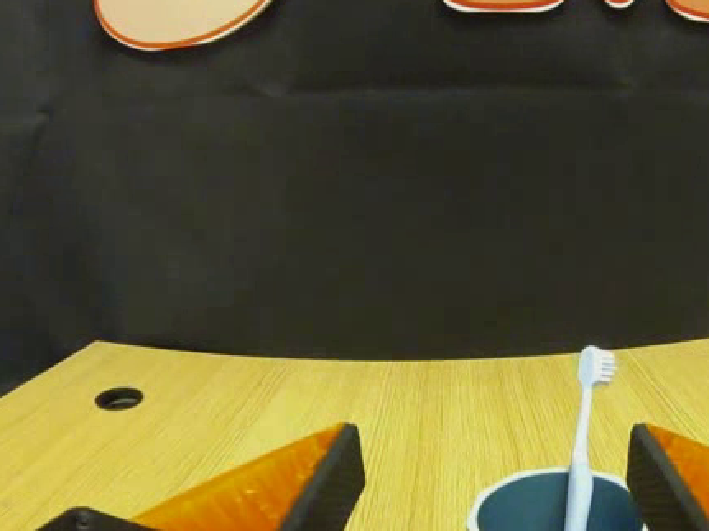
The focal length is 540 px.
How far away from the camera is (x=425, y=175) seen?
50.4 centimetres

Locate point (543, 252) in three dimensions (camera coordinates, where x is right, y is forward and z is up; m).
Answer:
(0.192, 0.512, 0.013)

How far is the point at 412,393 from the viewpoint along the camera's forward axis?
529 mm

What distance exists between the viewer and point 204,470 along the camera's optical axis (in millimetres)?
416

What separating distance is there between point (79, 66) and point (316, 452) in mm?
609

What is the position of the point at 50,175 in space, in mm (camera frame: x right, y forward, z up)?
(-409, 600, 112)

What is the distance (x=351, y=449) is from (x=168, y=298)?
0.534 meters

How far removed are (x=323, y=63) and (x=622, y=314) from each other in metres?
0.440

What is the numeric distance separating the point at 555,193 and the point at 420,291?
18.4cm

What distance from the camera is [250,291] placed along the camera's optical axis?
23.58 inches

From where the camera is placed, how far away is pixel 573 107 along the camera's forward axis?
1.465 ft

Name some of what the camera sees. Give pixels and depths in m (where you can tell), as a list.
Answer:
- wooden desktop (415, 420): 0.482 m
- white toothbrush (581, 444)

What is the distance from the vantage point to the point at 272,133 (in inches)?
20.46

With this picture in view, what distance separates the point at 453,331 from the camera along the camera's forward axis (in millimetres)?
569

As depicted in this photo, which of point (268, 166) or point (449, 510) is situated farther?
point (268, 166)

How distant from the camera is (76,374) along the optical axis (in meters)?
0.602
